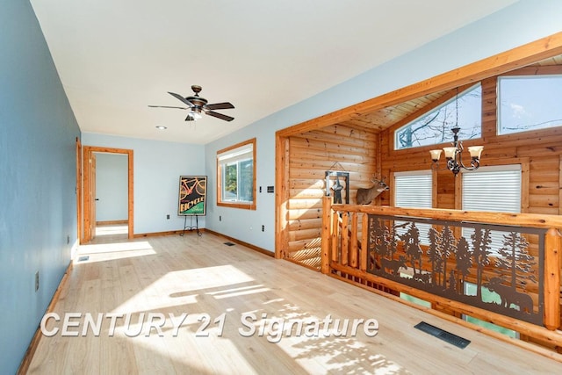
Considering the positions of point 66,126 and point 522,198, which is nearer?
point 66,126

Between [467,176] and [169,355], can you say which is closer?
[169,355]

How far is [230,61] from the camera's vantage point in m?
2.79

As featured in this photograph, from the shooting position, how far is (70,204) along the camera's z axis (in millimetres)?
4008

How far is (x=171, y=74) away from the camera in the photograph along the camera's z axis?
10.0 feet

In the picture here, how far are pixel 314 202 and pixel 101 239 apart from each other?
5.05m

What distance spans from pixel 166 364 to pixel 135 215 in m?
5.50

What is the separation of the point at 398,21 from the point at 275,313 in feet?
9.01

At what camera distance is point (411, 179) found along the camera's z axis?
614 cm

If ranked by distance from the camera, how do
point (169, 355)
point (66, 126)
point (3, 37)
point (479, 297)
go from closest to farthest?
point (3, 37), point (169, 355), point (479, 297), point (66, 126)

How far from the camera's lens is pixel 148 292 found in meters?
3.02

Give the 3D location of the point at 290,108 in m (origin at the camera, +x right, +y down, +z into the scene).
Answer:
(0.15, -1.27, 4.28)

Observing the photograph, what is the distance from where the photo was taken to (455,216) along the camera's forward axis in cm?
241

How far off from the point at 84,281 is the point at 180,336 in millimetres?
2080

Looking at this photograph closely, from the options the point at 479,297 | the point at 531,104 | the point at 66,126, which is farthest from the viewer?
the point at 531,104

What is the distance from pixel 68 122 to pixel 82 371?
11.9ft

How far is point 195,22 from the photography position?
214 cm

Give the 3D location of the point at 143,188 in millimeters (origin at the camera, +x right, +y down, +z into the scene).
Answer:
(-3422, 22, 6617)

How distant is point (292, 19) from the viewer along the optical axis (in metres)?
2.14

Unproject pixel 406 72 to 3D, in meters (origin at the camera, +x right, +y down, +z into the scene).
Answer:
(1.24, -1.14, 2.63)

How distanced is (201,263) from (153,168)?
3661 millimetres

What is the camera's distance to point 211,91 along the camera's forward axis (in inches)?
141

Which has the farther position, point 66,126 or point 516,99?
point 516,99
